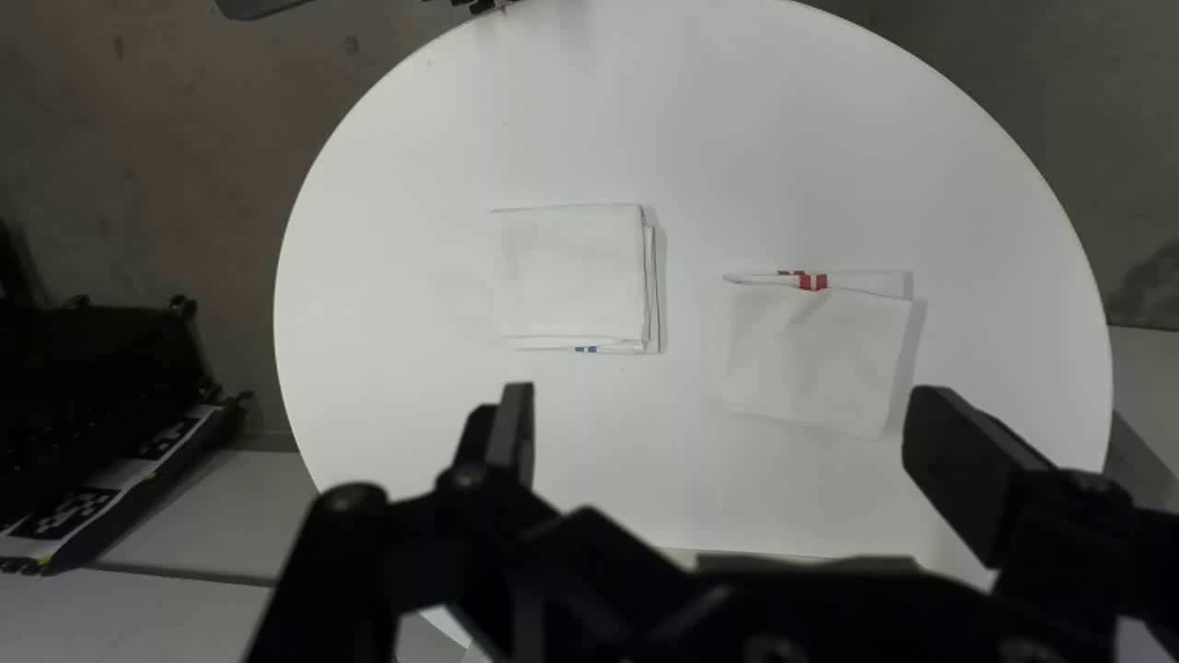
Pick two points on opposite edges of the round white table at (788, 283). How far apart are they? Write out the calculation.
Actual size ≈ 83.9 cm
Edges: (285, 231), (1103, 316)
Size in pixels = √((1103 - 285)² + (316 - 231)²) = 822 px
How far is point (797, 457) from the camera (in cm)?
72.6
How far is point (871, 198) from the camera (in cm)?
60.2
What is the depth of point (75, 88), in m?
1.766
